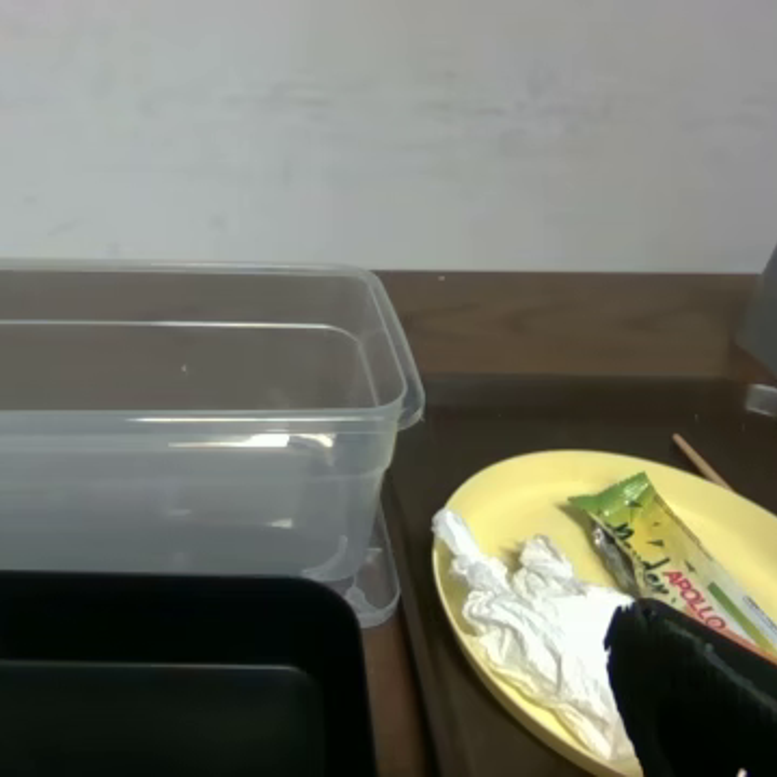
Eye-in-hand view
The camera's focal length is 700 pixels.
tool tip to the plate @ <508, 503> (millimeters): 286
